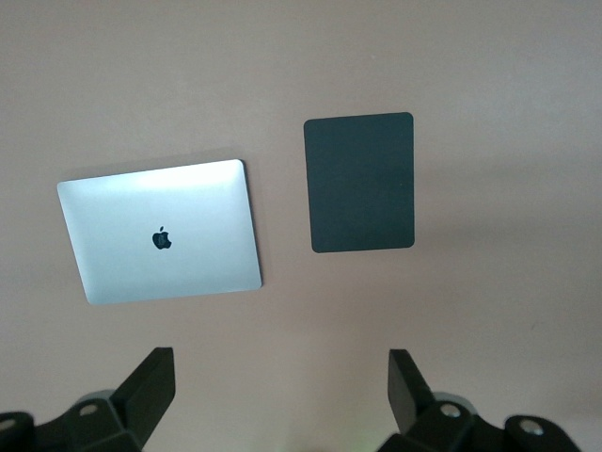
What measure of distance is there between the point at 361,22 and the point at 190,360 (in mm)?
614

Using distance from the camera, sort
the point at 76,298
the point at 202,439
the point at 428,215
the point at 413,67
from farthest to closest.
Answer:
1. the point at 202,439
2. the point at 76,298
3. the point at 428,215
4. the point at 413,67

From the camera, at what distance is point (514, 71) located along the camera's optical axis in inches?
20.59

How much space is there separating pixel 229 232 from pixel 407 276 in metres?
0.299

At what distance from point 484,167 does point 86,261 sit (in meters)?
0.661

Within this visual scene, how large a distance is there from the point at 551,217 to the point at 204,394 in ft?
2.164

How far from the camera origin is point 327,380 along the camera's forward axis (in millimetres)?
647

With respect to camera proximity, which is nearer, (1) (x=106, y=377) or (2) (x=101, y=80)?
(2) (x=101, y=80)

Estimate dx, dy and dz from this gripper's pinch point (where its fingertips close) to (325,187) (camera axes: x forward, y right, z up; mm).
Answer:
(405, 44, 128)

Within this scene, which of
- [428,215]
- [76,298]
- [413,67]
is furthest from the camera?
[76,298]

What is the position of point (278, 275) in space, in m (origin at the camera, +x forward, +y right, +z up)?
(0.605, -0.042, -0.075)

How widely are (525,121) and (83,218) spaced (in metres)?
0.706

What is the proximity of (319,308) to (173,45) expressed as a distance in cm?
46.6

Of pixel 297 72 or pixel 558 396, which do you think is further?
pixel 558 396

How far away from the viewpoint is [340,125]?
0.548 m

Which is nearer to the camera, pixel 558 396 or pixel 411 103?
pixel 411 103

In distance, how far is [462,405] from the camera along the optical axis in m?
0.108

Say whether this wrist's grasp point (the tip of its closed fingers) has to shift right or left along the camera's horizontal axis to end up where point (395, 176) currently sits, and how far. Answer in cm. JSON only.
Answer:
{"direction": "right", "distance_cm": 15.1}

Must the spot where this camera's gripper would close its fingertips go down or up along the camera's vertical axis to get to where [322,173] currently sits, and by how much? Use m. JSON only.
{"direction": "up", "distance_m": 0.149}

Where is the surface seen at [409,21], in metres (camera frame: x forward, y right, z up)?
(0.514, 0.150, 0.297)

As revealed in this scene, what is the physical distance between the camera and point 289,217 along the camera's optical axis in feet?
1.912

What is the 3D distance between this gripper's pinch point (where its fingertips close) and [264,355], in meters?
0.504

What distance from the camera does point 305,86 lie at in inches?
21.20

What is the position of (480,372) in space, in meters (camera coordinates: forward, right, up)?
(0.631, 0.307, -0.248)

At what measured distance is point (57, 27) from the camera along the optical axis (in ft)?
1.752

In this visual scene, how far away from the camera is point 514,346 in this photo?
617 millimetres

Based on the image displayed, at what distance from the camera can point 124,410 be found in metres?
0.113
